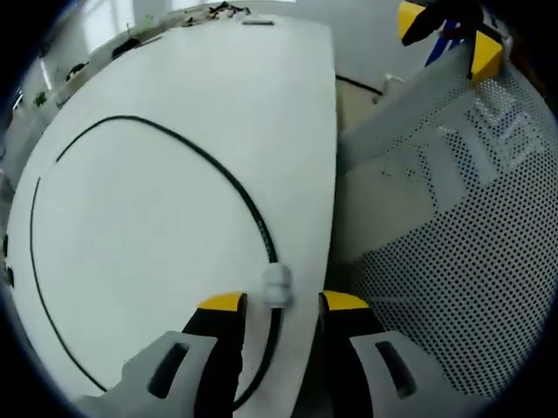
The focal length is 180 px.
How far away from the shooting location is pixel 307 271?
138 mm

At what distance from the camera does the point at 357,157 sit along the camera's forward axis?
0.205 metres

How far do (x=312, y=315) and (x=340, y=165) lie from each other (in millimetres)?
169

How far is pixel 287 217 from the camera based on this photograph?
154mm

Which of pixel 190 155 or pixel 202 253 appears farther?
pixel 190 155

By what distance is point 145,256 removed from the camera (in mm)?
124

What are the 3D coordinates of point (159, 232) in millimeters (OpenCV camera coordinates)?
(-106, 18, 134)

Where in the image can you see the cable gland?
(277,282)

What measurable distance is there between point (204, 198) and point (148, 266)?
0.080 metres

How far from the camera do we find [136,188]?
14.7 cm

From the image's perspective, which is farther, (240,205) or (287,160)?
(287,160)

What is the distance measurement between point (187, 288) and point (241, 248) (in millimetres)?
55

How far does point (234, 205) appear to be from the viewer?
15.3 cm

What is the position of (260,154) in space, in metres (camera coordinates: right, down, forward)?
(-0.021, -0.057, 0.179)

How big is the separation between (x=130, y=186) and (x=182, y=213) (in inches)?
3.17

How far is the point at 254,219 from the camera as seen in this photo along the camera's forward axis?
0.481 feet

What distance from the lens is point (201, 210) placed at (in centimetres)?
14.8

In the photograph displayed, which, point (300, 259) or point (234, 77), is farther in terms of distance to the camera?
point (234, 77)
